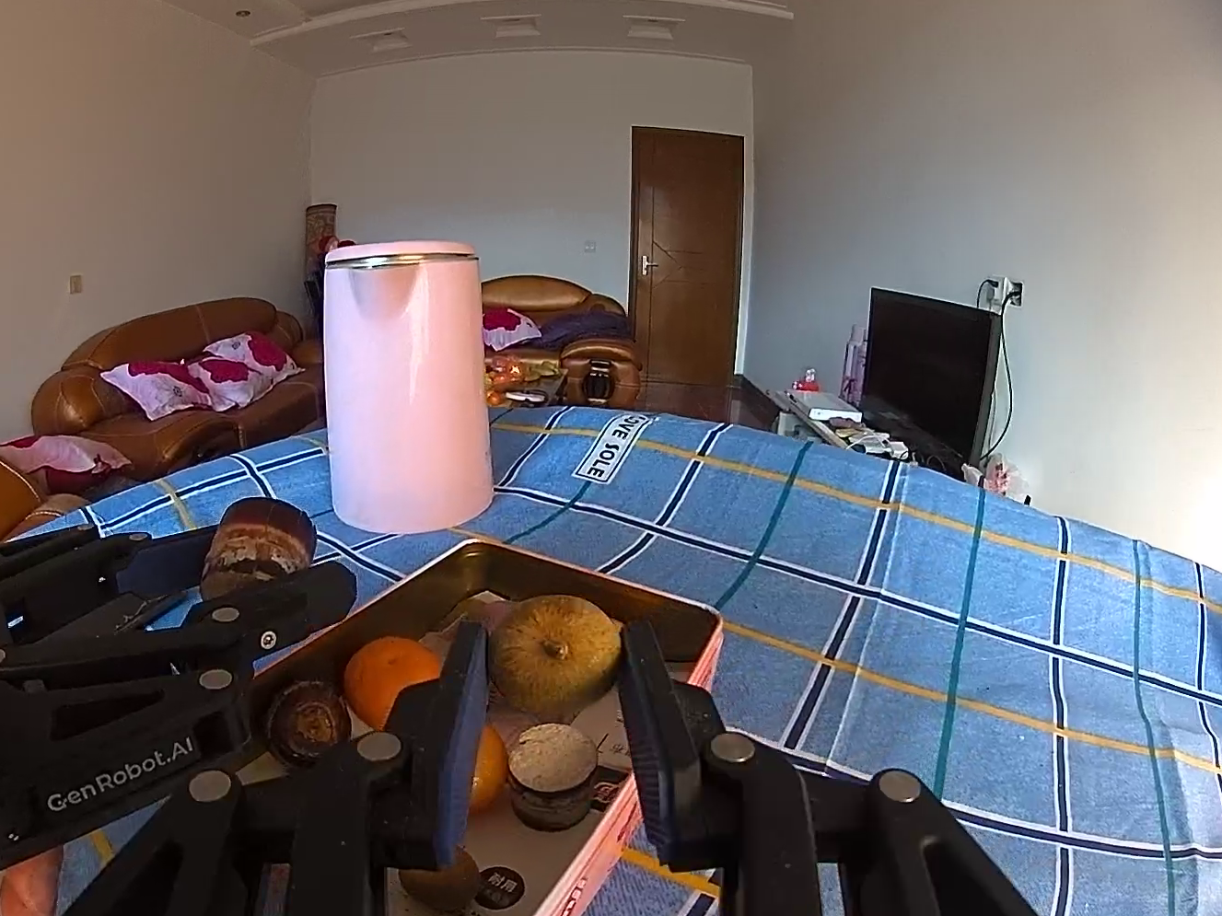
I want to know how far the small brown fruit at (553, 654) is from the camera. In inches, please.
Maybe 4.2 in.

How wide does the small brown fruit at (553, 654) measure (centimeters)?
2.7 cm, roughly.

